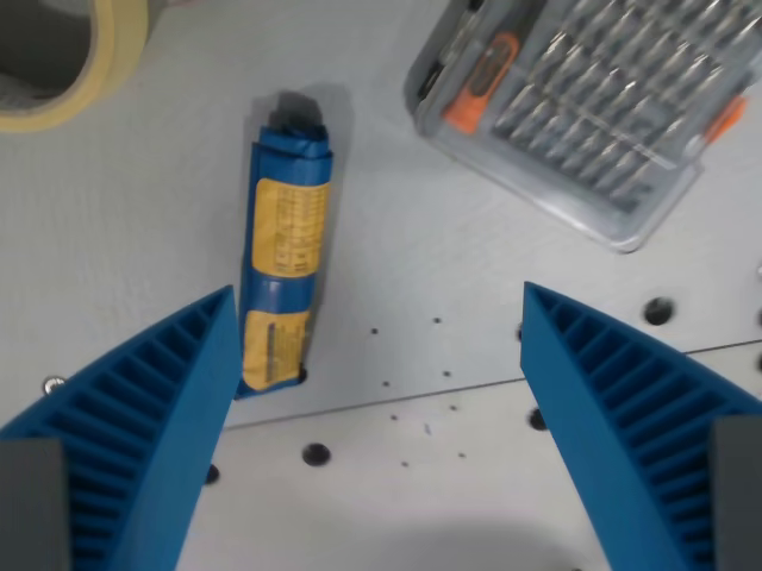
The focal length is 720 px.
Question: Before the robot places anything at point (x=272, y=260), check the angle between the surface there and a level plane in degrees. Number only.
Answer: 15

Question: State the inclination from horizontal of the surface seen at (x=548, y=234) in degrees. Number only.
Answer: 0

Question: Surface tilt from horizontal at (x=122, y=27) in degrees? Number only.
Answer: 89

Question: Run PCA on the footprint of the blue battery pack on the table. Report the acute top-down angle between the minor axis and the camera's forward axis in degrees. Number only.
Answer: 80

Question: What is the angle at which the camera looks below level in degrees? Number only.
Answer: 64

